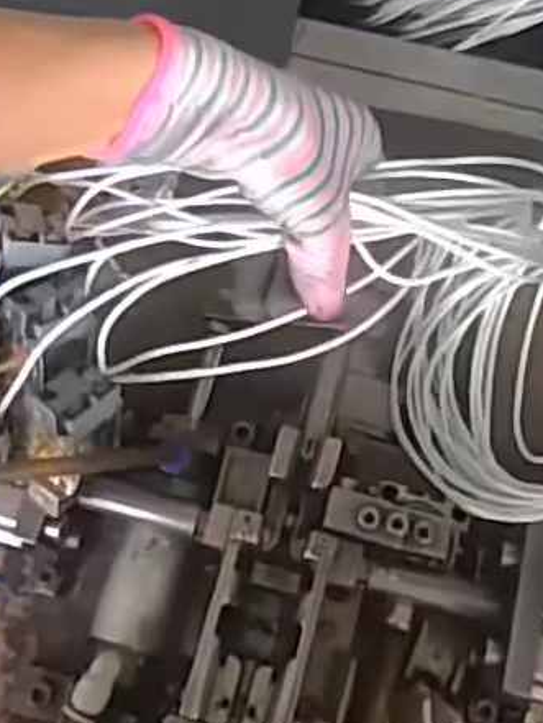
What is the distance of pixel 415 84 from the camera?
25.68 inches

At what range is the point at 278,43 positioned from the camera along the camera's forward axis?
0.661m

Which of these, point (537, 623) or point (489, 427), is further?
point (489, 427)

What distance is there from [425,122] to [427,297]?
15.6 cm

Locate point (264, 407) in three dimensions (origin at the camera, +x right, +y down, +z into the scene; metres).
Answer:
(-0.003, 0.023, 0.524)

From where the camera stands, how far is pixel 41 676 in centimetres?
49.7

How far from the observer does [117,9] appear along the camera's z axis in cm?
69.3

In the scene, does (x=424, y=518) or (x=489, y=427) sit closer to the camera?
(x=424, y=518)

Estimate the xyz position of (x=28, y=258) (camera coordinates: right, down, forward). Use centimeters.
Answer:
(-9.9, -4.3, 40.3)

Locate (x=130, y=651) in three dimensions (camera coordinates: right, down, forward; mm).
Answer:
(-64, 131, 471)

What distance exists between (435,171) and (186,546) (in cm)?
21.1

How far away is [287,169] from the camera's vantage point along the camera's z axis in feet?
1.154

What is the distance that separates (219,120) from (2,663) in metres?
0.311

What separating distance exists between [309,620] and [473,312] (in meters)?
0.197

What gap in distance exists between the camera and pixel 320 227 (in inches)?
14.39

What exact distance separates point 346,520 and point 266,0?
1.307ft

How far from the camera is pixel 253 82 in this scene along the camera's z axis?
1.111ft

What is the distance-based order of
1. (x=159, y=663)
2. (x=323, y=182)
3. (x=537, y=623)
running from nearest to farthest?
(x=323, y=182) < (x=537, y=623) < (x=159, y=663)

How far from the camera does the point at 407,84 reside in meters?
0.652

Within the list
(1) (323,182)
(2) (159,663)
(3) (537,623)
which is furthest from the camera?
(2) (159,663)

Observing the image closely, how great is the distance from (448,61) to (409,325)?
0.217 m

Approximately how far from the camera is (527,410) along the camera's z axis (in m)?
0.517
